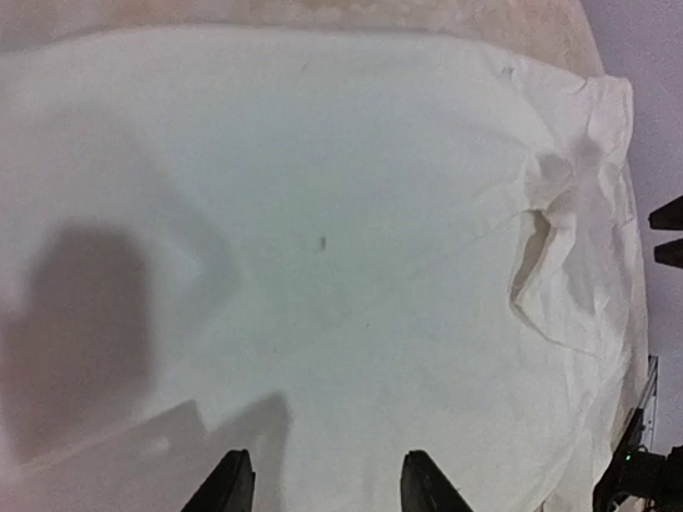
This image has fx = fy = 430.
1. What depth does the camera see point [125, 498] at?
(A) 12.2 cm
(B) 23.0 cm
(C) 43.6 cm
A
2. What depth does the camera see point [487, 361] at?
(A) 24.2 cm
(B) 11.2 cm
A
3. What depth does the camera see point [488, 239] at?
(A) 24.3 cm
(B) 12.3 cm
A
4. What depth does the camera see point [227, 224] at?
(A) 14.9 cm
(B) 7.6 cm
(C) 29.1 cm
A
5. What depth does the camera see point [406, 86] at?
(A) 20.4 cm
(B) 93.0 cm
(C) 43.6 cm
A
6. What depth does the camera see point [79, 342] at?
(A) 11.7 cm
(B) 23.7 cm
A
